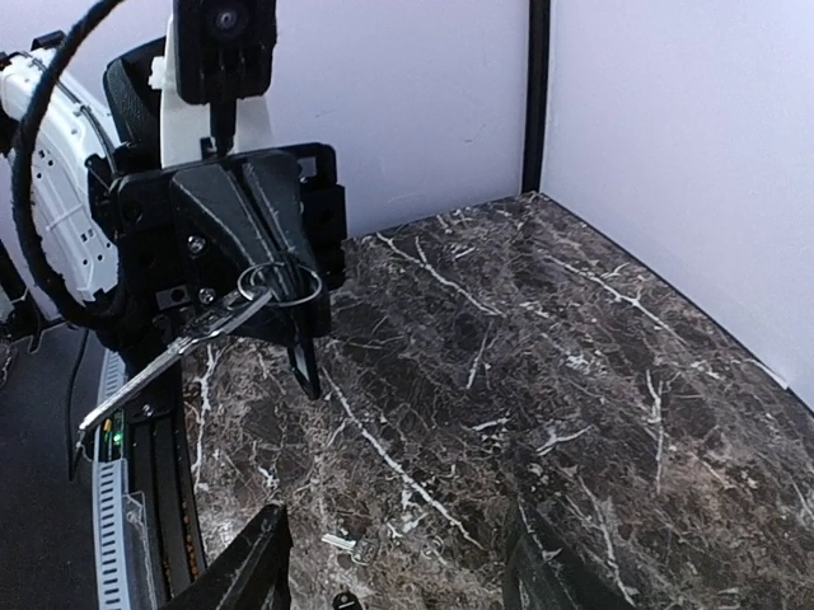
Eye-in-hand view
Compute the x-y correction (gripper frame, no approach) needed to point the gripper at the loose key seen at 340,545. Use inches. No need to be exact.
Left by 2 inches / down by 10 inches.
